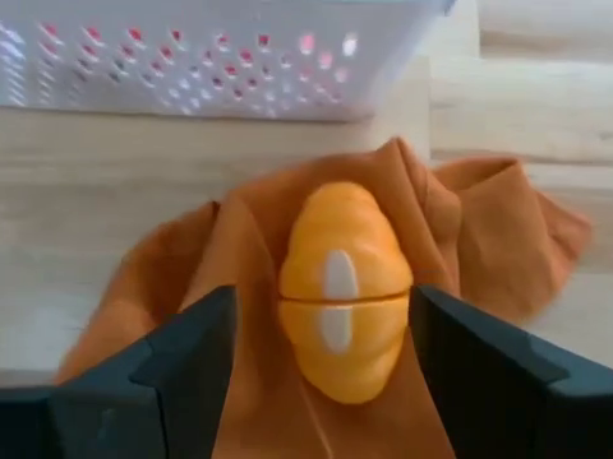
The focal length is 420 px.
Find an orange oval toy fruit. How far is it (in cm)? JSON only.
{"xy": [345, 282], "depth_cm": 12.0}
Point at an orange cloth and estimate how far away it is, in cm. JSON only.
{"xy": [492, 242], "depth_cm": 14.8}
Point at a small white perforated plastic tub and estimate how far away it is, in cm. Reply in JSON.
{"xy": [287, 59], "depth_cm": 11.6}
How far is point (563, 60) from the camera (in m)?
0.176
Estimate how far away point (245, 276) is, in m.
0.136
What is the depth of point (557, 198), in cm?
16.6
